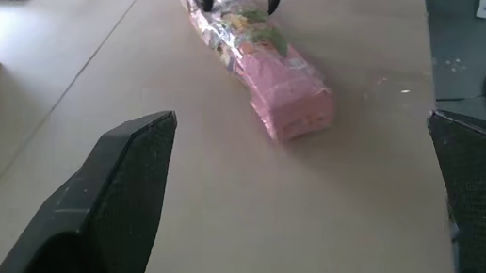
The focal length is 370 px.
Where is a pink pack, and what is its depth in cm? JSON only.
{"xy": [291, 98], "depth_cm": 29.5}
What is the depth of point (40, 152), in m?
0.341
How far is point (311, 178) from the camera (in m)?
0.301
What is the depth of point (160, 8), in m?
0.481
